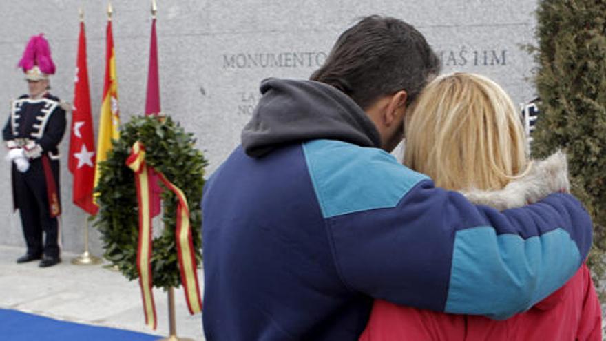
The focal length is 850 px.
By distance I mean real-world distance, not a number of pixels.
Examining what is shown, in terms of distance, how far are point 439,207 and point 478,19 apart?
465 cm

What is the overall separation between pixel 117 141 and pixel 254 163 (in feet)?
10.7

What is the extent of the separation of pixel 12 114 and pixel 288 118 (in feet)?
21.9

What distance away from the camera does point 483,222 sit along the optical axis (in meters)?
1.43

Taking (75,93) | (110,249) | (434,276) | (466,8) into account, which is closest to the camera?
(434,276)

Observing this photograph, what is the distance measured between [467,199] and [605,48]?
2085 mm

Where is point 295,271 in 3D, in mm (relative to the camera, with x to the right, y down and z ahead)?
(-13, 178, 1501)

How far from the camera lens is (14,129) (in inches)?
301

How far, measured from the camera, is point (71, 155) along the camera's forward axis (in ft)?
25.2

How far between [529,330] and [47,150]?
6.56 m

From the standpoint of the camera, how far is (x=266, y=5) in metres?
6.96

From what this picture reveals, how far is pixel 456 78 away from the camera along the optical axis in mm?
1647

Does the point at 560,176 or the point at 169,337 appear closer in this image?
the point at 560,176

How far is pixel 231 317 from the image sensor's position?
1.65 m

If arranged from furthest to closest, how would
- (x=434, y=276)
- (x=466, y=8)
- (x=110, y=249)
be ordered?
(x=466, y=8), (x=110, y=249), (x=434, y=276)

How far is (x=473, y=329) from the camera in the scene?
149 centimetres

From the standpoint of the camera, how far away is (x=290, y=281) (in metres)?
1.51

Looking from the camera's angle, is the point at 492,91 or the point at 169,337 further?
the point at 169,337

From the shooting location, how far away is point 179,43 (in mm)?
7398

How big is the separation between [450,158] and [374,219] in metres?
0.24

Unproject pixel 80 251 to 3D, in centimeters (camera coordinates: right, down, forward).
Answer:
(-216, 78, 826)

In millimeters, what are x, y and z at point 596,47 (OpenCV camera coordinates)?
(1146, -482, 3330)
